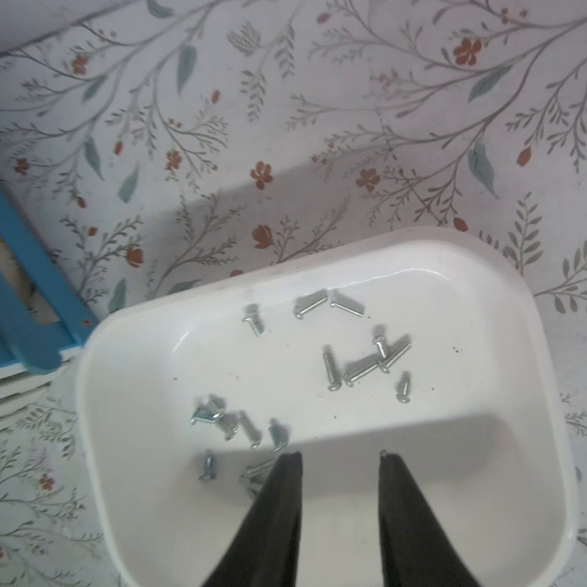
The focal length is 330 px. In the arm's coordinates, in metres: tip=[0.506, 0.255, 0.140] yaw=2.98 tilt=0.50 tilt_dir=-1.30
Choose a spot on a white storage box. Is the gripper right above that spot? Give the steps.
White storage box: at (550, 405)
Spot straight below the gripper: (380, 370)
Gap right in the image ~ 0.076 m
Gap up in the image ~ 0.004 m
Image right, in the arm's axes = (cos(yaw), sin(yaw)) = (cos(2.98), sin(2.98)) = (-0.987, 0.161)
Image up, in the arm's axes = (-sin(yaw), cos(yaw)) = (-0.161, -0.987)
Move = gap right * image right + gap up * image up = 0.076 * (-0.987, 0.161) + 0.004 * (-0.161, -0.987) = (-0.076, 0.008) m
Target = tip + move = (0.506, 0.255) + (-0.076, 0.008) = (0.430, 0.263) m
Distance to move = sqrt((-0.076)**2 + 0.008**2) = 0.076 m
Lined up (within 0.02 m)? 0.076 >= 0.02, so no
